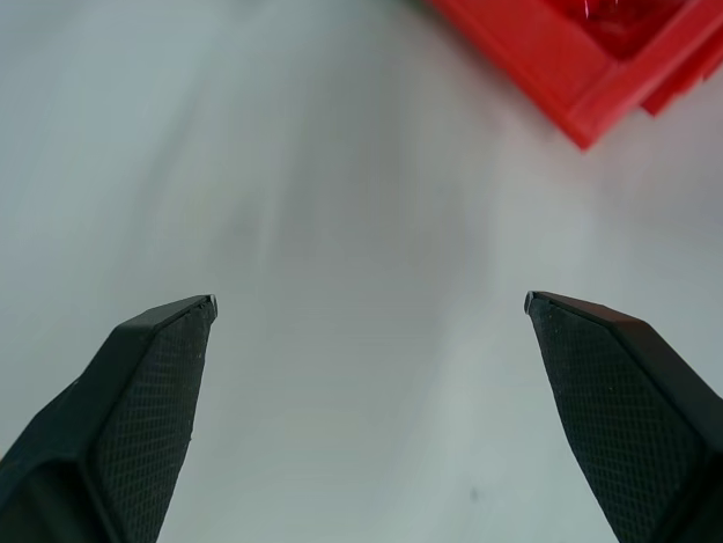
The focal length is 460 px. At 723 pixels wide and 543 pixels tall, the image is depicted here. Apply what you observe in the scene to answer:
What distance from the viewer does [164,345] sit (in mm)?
74

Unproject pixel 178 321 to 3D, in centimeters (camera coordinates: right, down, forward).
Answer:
(-3.3, 0.9, 8.1)

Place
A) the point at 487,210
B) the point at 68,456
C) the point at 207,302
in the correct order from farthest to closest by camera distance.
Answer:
the point at 487,210 > the point at 207,302 > the point at 68,456

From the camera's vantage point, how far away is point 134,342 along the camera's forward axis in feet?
0.23

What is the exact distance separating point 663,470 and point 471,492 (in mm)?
81

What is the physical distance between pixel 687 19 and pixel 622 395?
13.6cm

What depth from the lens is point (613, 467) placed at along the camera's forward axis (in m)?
0.07

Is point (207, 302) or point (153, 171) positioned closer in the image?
point (207, 302)

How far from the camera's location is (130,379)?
63 mm

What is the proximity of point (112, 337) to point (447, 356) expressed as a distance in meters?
0.11

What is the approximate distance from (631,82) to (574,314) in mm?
109

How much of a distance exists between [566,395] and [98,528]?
0.08m

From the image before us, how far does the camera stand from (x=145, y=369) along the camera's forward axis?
0.07 metres

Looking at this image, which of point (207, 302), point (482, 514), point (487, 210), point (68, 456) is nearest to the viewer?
point (68, 456)

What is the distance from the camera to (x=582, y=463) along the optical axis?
0.267 feet

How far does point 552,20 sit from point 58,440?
186 millimetres

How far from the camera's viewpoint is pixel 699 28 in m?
0.14

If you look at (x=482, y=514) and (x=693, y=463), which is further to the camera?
(x=482, y=514)

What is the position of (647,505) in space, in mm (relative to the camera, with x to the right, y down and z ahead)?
(41, 33, 65)

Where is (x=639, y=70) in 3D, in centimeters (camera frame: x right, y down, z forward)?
(9.1, -6.6, 15.0)

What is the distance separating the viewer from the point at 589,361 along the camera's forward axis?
0.08m

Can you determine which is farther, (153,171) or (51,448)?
(153,171)

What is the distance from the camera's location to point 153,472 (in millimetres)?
69
